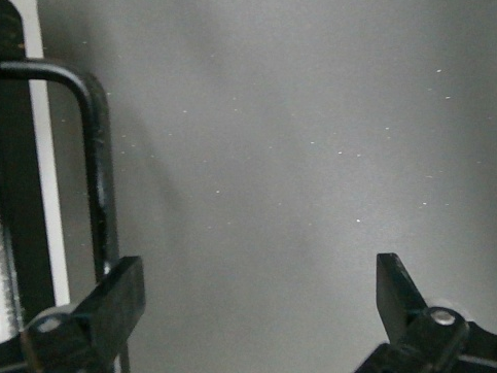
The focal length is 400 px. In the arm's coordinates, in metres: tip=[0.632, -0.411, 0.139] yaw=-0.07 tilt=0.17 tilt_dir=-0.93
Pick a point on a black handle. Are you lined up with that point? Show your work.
Black handle: at (94, 157)
Where the gripper would land: (252, 169)
Offset right in the picture ≈ -0.063 m
Offset up in the picture ≈ 0.054 m
Picture right, in the arm's axes = (cos(yaw), sin(yaw)) = (cos(-0.07), sin(-0.07)) = (0.998, -0.070)
Picture up, in the arm's axes = (-sin(yaw), cos(yaw)) = (0.070, 0.998)
Move = offset right * picture right + offset up * picture up = -0.063 * (0.998, -0.070) + 0.054 * (0.070, 0.998) = (-0.059, 0.058) m
Target = tip + move = (0.632, -0.411) + (-0.059, 0.058) = (0.573, -0.353) m
Distance to move = sqrt((-0.059)^2 + 0.058^2) = 0.083 m
Lined up (within 0.02 m)? 0.083 >= 0.02, so no
